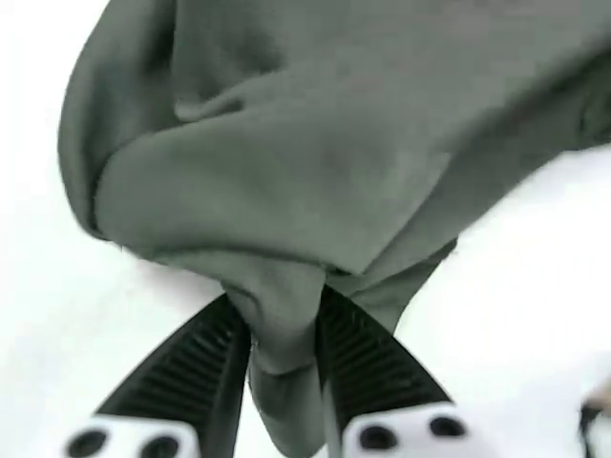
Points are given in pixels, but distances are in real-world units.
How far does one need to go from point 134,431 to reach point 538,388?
0.667 ft

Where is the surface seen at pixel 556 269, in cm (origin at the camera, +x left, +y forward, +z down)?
(-11.4, 19.7, 1.8)

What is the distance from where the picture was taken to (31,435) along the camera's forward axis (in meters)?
0.23

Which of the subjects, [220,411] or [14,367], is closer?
[220,411]

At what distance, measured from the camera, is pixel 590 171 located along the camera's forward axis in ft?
0.61

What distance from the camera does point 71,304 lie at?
208 millimetres

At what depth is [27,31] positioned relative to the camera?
0.18 m

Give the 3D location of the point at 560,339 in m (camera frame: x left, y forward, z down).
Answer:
(-0.121, 0.205, 0.052)

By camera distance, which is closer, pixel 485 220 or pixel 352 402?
pixel 352 402

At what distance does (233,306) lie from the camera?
11.8 centimetres

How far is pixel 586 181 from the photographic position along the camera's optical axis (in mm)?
187

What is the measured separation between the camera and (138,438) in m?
0.07

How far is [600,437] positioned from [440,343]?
0.10m

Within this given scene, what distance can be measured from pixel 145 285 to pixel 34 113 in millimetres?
89

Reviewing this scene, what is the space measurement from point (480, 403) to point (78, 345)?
0.20m

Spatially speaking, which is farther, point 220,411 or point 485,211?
point 485,211

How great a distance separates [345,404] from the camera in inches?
3.31
